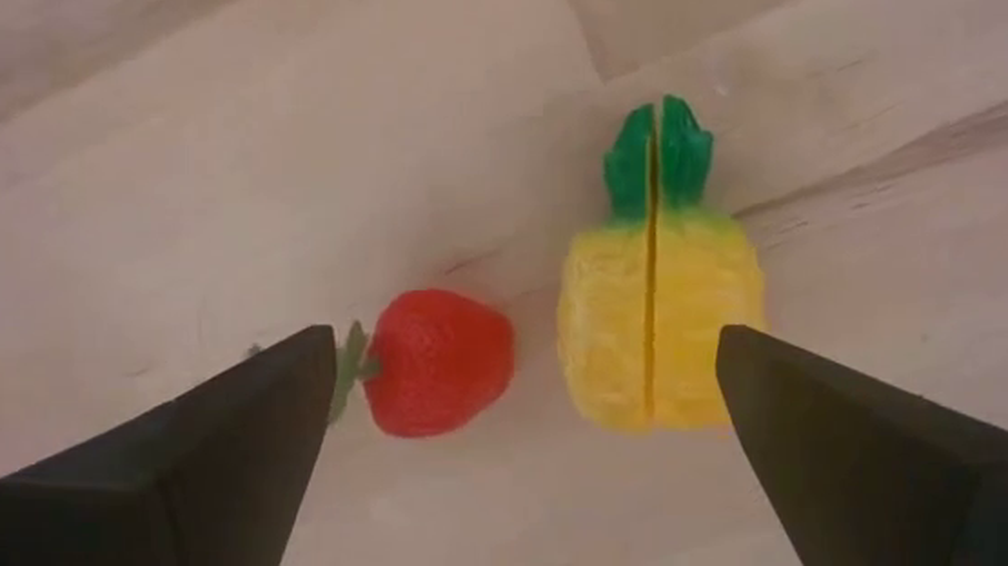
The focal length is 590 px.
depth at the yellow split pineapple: 13 cm
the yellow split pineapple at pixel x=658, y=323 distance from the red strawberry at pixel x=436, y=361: 6 cm
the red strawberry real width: 4 cm
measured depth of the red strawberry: 15 cm
